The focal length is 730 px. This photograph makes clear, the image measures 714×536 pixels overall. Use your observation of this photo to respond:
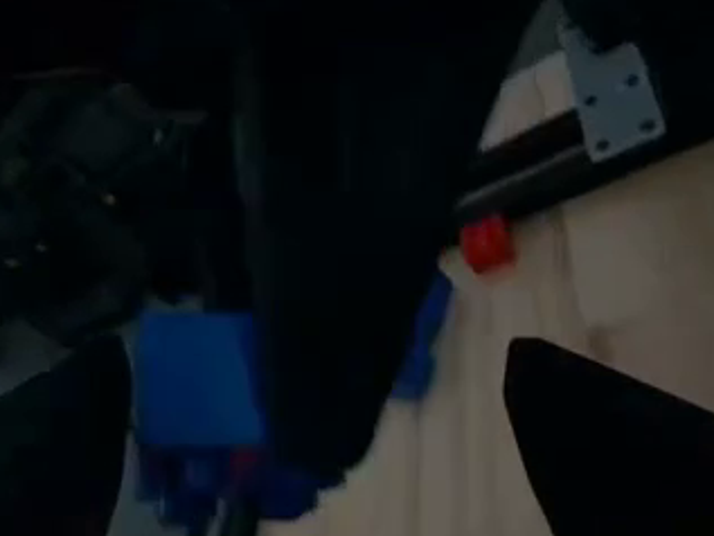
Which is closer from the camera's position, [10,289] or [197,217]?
[197,217]

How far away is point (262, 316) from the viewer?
0.333 ft

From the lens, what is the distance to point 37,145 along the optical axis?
331.9 centimetres

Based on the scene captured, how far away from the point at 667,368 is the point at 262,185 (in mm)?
367

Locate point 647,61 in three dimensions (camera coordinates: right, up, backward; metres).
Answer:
(0.189, 0.136, -0.500)

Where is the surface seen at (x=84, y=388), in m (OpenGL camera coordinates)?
(-0.031, -0.014, -0.081)

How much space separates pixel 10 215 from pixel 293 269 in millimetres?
3289

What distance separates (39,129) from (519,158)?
3.267 meters

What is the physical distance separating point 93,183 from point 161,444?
8.465 ft

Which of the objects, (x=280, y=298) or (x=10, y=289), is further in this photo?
(x=10, y=289)

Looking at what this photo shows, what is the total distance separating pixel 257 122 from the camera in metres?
0.105

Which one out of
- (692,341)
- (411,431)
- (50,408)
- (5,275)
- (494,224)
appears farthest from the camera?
(5,275)

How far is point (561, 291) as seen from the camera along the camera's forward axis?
19.37 inches

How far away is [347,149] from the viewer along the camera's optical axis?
0.357ft

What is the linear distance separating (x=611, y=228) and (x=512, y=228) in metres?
0.077

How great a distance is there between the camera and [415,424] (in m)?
0.497

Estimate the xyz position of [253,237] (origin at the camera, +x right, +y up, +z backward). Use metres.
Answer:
(-0.015, 0.004, -0.105)

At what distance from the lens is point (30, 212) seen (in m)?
2.861

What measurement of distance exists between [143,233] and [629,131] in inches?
87.78

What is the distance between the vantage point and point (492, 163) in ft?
1.930

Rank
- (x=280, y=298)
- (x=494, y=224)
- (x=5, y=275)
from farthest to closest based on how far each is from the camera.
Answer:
(x=5, y=275)
(x=494, y=224)
(x=280, y=298)

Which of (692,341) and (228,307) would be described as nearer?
(228,307)

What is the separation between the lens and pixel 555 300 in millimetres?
492
